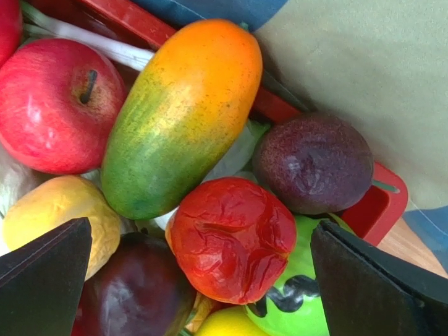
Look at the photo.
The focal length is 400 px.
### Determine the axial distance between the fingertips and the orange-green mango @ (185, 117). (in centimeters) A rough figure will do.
5cm.

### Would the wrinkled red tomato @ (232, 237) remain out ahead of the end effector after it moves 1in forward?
No.

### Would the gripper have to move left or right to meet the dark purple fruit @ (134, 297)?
Left.

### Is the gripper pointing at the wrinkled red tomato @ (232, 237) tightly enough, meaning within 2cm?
No.

